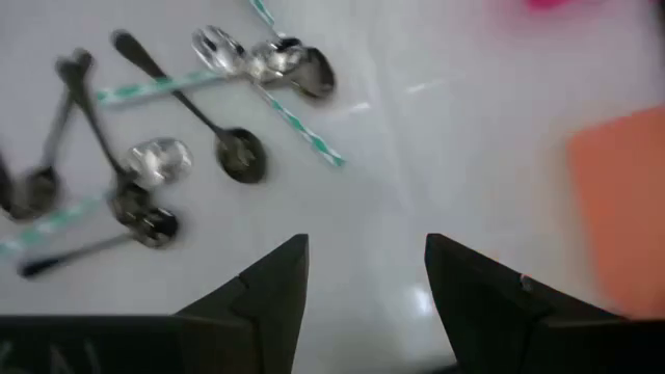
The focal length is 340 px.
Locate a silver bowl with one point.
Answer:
(158, 161)

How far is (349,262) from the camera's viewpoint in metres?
0.327

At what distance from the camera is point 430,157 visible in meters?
0.322

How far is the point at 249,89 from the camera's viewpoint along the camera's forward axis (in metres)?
0.320

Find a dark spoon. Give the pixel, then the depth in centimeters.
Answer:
(241, 156), 30.0 centimeters

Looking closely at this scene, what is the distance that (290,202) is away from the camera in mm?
325

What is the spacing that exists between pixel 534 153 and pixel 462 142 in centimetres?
7.0

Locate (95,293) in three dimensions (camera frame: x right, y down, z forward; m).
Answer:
(-0.237, 0.104, 0.330)

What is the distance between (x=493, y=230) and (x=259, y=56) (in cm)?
27.6

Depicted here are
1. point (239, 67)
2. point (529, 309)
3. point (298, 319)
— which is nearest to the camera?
point (529, 309)

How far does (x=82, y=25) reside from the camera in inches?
12.58

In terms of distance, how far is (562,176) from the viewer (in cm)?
32.0

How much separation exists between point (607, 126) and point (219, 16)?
1.261 feet

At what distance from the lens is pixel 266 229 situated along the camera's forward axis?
0.326 m

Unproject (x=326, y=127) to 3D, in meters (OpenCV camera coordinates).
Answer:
(-0.007, -0.059, 0.321)

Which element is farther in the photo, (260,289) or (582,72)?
(582,72)

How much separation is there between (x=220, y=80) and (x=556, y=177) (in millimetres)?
335

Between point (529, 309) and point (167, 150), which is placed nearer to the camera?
point (529, 309)

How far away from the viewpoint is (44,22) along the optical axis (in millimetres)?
320
